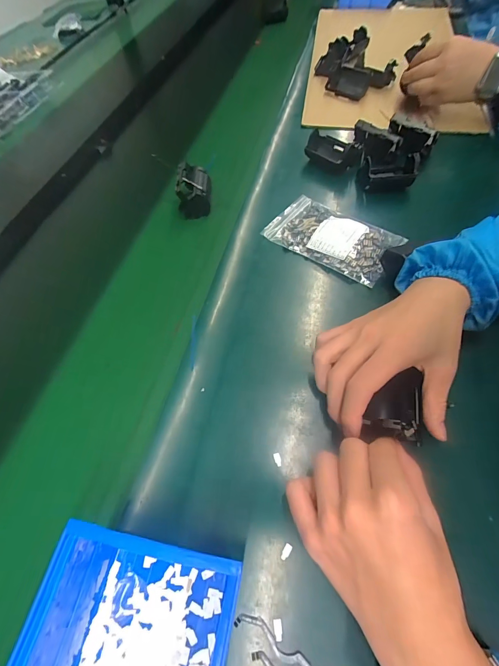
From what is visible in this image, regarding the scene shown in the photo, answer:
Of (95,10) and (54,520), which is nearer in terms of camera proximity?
(54,520)

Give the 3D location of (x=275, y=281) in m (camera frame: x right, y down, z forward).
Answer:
(0.031, -0.062, 0.375)

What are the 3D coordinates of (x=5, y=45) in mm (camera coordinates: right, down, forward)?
(-748, -883, 958)

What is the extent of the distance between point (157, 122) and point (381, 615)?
1.129m

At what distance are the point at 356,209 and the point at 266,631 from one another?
1.488ft

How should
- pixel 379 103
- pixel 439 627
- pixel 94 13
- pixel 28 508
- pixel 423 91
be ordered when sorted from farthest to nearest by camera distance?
pixel 94 13 > pixel 379 103 > pixel 423 91 > pixel 28 508 > pixel 439 627

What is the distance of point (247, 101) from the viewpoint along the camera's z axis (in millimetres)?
904

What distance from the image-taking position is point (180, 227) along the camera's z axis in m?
0.448

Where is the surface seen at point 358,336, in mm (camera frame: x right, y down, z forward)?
(93, 3, 267)

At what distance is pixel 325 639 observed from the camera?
20.9 cm

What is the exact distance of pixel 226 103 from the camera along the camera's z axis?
0.902 metres

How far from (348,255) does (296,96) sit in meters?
0.423

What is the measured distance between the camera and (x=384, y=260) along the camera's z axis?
33.9 cm

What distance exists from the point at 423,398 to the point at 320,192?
1.061 feet

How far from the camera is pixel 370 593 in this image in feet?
0.579

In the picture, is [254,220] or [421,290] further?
[254,220]

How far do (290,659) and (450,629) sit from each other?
0.105 meters

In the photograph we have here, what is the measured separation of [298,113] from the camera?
0.553 m

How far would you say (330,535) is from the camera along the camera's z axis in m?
0.191

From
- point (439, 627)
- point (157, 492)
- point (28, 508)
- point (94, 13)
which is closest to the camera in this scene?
point (439, 627)

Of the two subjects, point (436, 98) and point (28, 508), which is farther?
point (436, 98)

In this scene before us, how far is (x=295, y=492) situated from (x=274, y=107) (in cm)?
108.2

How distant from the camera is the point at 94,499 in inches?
12.09
